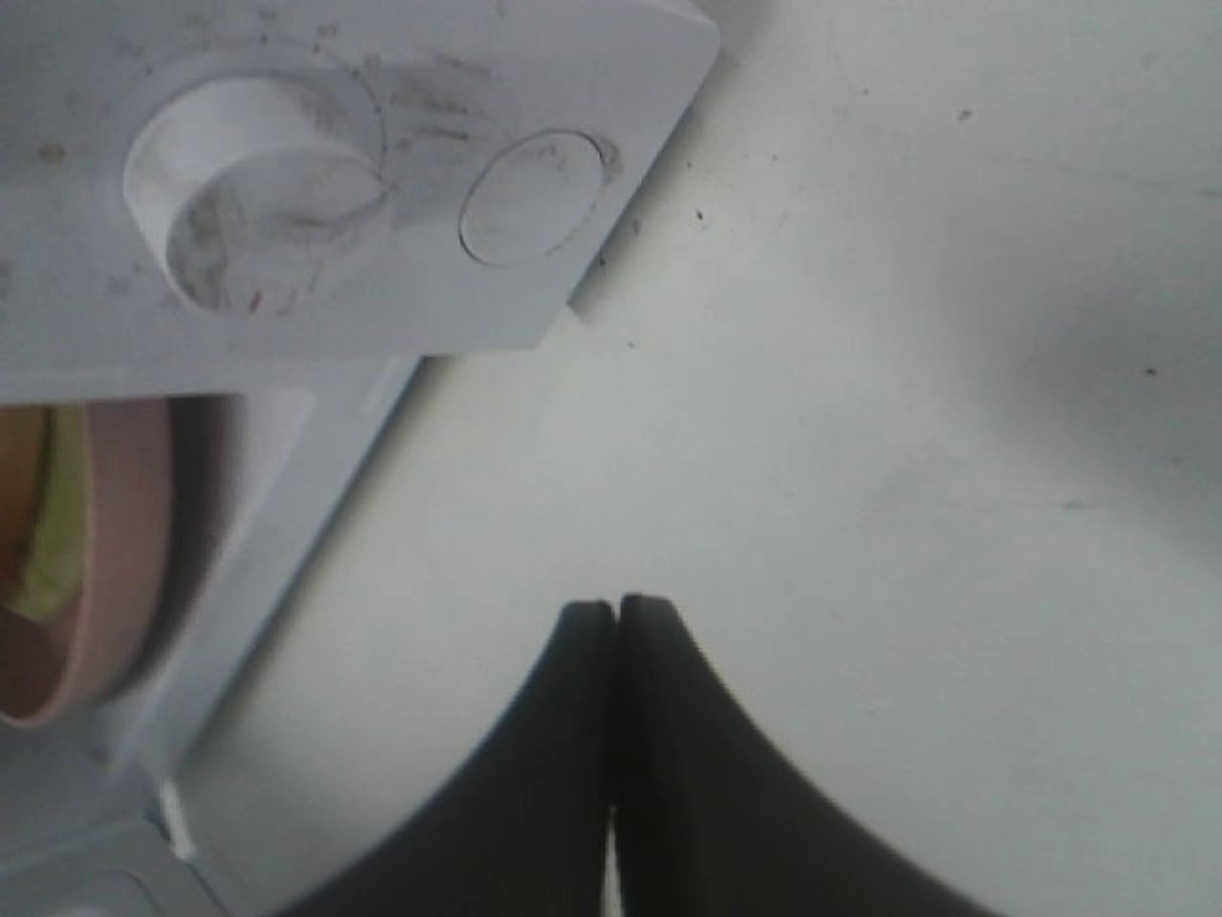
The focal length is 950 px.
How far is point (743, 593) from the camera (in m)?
0.231
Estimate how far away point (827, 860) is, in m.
0.066
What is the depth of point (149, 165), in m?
0.140
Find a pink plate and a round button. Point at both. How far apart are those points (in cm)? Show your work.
Pink plate: at (125, 562), depth ≈ 29.7 cm
Round button: at (537, 195), depth ≈ 20.2 cm
Gap in the image plane ≈ 16.3 cm
Depth gap = 29.7 - 20.2 = 9.5 cm
Total distance = sqrt(gap in the image plane^2 + depth gap^2) = sqrt(16.3^2 + 9.5^2) = 18.9 cm
